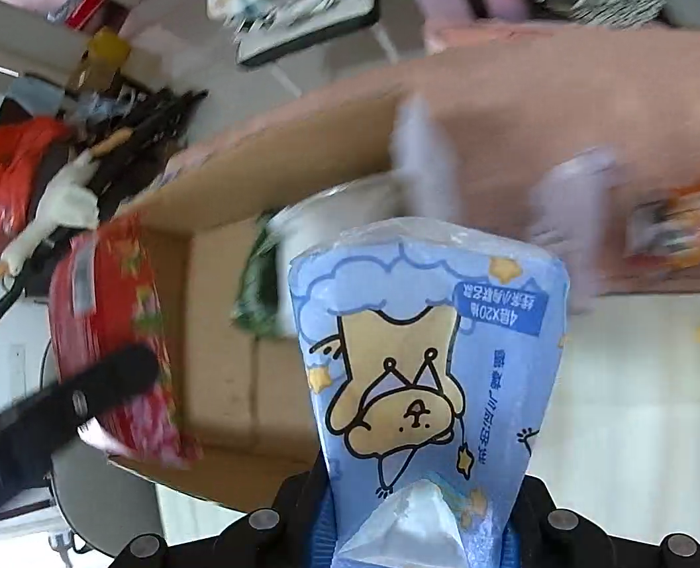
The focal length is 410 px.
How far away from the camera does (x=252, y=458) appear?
1.204 feet

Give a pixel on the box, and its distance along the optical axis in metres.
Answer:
(223, 308), 0.426 metres

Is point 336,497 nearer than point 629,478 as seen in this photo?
Yes

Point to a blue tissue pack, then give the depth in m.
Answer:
(422, 365), 0.077 m

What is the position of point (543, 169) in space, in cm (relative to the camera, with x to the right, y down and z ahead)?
(14.6, -9.4, 28.4)

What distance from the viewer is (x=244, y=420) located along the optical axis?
39.1cm

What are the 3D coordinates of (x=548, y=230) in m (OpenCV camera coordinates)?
(0.131, -0.039, 0.248)

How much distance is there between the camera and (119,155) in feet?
5.268

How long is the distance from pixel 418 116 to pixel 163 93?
1930 mm

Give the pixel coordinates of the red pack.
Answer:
(110, 345)

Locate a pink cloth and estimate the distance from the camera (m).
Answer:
(680, 87), 0.229 m

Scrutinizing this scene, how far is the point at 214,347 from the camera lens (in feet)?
1.396

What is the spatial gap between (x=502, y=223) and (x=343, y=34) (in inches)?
33.70

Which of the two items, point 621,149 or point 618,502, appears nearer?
point 618,502

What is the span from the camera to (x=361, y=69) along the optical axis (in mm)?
1360

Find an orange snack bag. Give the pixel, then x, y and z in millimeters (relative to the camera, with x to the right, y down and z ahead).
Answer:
(687, 219), at (205, -49, 187)

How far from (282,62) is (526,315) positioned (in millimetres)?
1849

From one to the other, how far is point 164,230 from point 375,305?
41.6 centimetres

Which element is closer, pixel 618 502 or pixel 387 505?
pixel 387 505

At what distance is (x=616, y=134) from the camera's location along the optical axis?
25.6 cm

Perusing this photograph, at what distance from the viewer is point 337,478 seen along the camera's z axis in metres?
0.085

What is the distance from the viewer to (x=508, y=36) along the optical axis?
28.62 inches
